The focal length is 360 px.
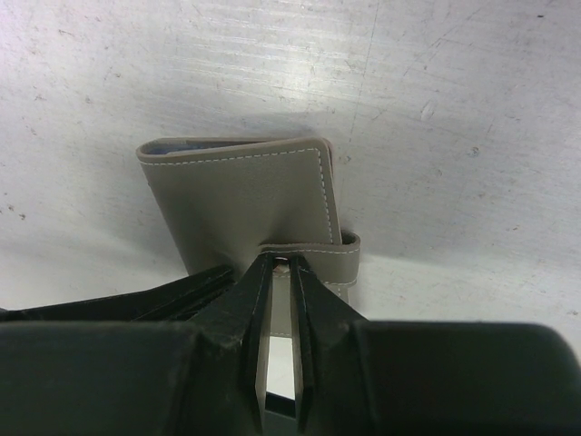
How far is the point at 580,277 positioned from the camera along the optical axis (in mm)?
137

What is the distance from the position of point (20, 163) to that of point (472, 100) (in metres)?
0.200

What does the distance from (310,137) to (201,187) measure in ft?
0.154

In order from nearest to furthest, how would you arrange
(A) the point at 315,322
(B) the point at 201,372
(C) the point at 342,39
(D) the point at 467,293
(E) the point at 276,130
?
(B) the point at 201,372, (A) the point at 315,322, (C) the point at 342,39, (E) the point at 276,130, (D) the point at 467,293

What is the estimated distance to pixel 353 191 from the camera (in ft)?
0.455

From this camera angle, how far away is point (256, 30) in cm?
11.2

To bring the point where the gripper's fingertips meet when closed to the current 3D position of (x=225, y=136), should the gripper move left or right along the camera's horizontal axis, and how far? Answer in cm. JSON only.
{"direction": "left", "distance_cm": 2.1}

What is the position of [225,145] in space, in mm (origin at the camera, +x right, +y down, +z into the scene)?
(-24, -28, 139)

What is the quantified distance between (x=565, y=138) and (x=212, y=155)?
114 millimetres

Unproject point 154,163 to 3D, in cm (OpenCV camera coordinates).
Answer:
(-5.0, -2.0, 13.3)

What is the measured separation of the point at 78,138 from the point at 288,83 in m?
0.100

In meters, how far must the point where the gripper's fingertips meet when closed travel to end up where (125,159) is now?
0.082

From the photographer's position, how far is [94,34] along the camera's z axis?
0.411 ft

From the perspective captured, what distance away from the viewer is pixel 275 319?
0.585 ft

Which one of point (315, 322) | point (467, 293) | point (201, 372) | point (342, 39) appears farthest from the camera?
point (467, 293)

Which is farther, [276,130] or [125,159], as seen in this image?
[125,159]

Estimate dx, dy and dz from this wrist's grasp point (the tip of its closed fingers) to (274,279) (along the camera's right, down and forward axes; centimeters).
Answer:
(-0.3, 1.0, 1.3)

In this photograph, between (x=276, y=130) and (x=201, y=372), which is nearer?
(x=201, y=372)

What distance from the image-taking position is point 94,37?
0.126 meters

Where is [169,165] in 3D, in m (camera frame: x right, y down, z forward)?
(-0.044, -0.019, 0.133)

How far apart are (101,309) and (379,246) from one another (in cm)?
10.8

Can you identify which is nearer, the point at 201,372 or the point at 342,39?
the point at 201,372

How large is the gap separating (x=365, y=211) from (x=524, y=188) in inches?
2.17

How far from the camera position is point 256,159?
0.409 feet

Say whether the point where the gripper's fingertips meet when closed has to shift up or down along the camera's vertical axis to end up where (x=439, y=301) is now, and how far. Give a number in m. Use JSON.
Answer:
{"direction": "down", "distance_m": 0.020}

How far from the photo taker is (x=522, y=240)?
13.4 cm

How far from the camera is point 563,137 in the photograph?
10.9 centimetres
